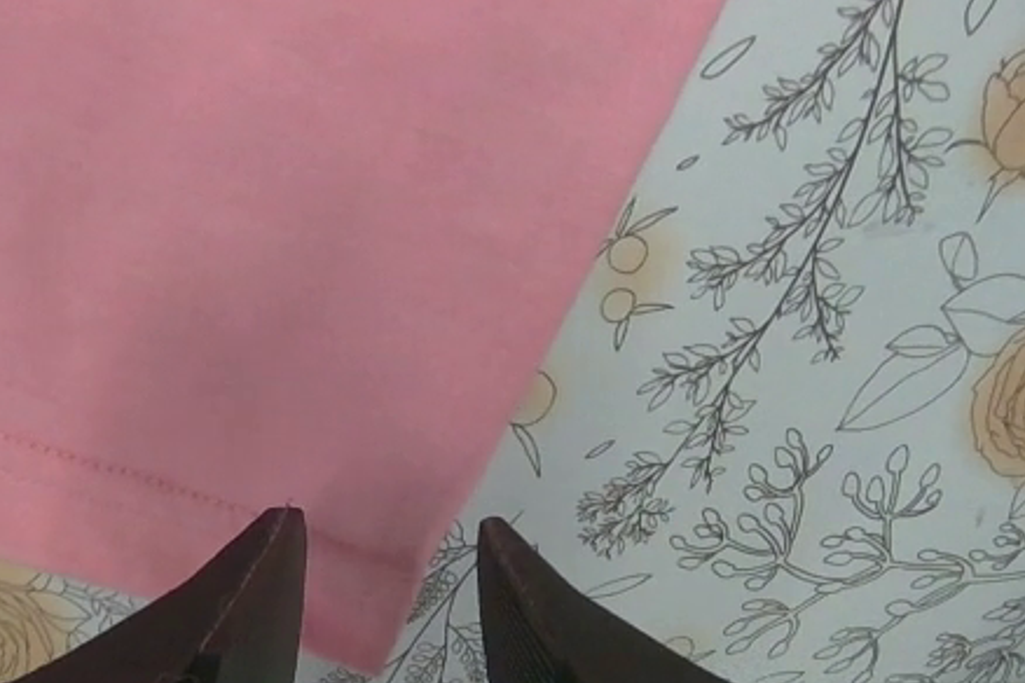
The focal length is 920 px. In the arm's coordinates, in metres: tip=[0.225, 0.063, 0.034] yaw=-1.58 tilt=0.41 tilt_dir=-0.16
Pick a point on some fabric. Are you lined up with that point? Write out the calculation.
Fabric: at (113, 185)
Spot straight below the gripper: (378, 463)
Error right in the image ≈ -0.041 m
Error up in the image ≈ 0.052 m
Image right, in the arm's axes = (cos(yaw), sin(yaw)) = (cos(-1.58), sin(-1.58)) = (-0.009, -1.000)
Image up, in the arm's axes = (-sin(yaw), cos(yaw)) = (1.000, -0.009)
Move = error right · image right + error up · image up = -0.041 · (-0.009, -1.000) + 0.052 · (1.000, -0.009) = (0.052, 0.041) m
New position = tip + move = (0.225, 0.063) + (0.052, 0.041) = (0.277, 0.104) m
Length of the move = √(0.052² + 0.041²) = 0.066 m
Lined up (within 0.02 m)? 0.066 ≥ 0.02, so no
